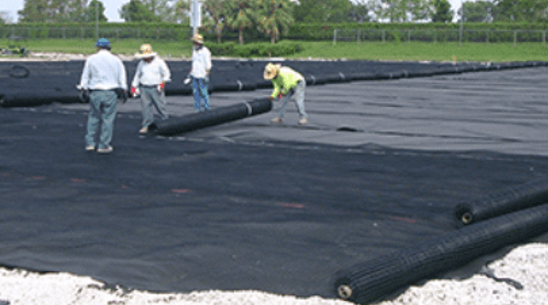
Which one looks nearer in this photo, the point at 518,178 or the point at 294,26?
the point at 518,178

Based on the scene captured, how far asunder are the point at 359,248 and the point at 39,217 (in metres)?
3.13

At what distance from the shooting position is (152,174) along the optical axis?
10058 millimetres

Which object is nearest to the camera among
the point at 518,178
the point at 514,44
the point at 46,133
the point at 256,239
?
the point at 256,239

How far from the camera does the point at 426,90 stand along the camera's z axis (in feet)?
80.5

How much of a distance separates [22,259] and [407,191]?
424 centimetres

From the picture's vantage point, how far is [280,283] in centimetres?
606

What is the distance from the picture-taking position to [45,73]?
33.2 meters

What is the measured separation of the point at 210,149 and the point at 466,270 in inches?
238

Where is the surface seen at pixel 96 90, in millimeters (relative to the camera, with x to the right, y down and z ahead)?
(-2502, -881, 11598)

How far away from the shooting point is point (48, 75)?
32190mm

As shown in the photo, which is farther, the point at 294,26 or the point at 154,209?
the point at 294,26

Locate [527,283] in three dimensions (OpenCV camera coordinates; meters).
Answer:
(1.93, 1.00, 6.16)

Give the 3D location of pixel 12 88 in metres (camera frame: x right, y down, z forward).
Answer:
(-7.64, -1.87, 24.13)

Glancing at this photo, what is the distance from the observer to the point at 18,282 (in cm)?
607

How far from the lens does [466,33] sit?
6077 cm

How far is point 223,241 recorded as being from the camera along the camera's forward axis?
277 inches

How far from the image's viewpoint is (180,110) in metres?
18.3

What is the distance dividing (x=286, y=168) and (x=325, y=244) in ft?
11.3

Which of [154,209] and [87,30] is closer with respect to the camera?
[154,209]

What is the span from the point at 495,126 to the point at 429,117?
1.87 m

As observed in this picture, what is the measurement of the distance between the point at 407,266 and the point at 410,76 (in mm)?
24873

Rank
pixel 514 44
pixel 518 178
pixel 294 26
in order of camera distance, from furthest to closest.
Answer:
pixel 294 26, pixel 514 44, pixel 518 178
